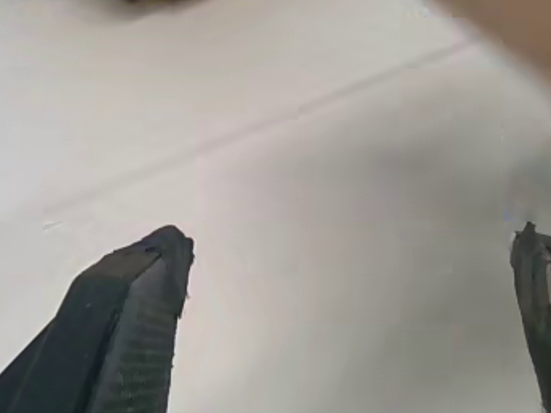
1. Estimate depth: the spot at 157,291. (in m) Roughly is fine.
About 0.09 m
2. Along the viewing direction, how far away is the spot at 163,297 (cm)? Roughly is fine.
About 9 cm
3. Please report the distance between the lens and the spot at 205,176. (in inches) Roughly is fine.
About 14 in
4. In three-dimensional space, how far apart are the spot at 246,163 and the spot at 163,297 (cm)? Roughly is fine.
About 27 cm
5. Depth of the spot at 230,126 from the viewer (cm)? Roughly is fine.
About 38 cm
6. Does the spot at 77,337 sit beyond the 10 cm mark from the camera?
Nope
